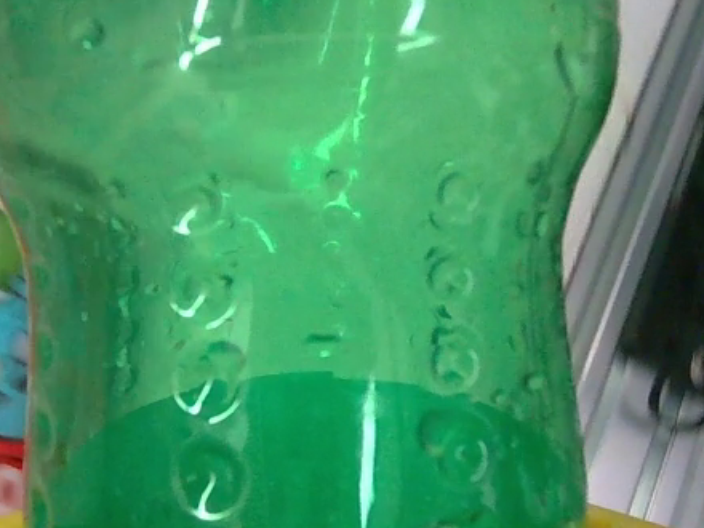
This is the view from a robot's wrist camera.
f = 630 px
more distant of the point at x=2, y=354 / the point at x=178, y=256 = The point at x=2, y=354
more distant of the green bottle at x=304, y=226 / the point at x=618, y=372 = The point at x=618, y=372
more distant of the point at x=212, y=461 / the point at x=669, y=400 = The point at x=669, y=400
